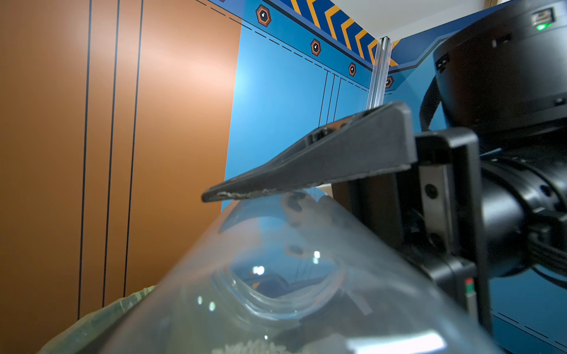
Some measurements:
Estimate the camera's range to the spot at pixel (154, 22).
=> It's roughly 40 cm from the lens.
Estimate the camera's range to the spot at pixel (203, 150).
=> It's roughly 49 cm from the lens.
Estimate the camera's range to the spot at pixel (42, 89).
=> It's roughly 33 cm from the lens.
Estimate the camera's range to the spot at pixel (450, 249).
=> It's roughly 7 cm from the lens.
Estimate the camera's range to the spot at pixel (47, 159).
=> It's roughly 35 cm from the lens.
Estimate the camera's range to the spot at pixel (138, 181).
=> It's roughly 43 cm from the lens.
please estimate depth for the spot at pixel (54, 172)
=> I'd estimate 35 cm.
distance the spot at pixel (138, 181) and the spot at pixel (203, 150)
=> The distance is about 15 cm.
